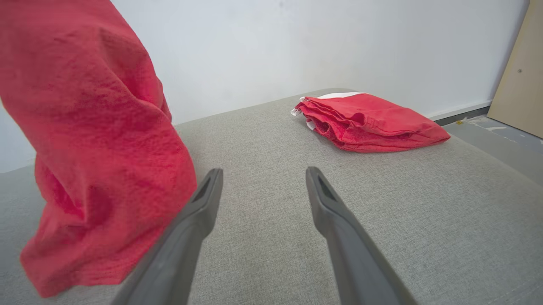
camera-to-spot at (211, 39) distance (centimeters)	54.3
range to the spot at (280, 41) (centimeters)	57.7
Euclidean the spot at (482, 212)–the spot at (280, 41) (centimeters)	58.4
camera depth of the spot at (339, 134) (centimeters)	25.6
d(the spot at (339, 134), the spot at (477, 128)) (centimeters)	93.4
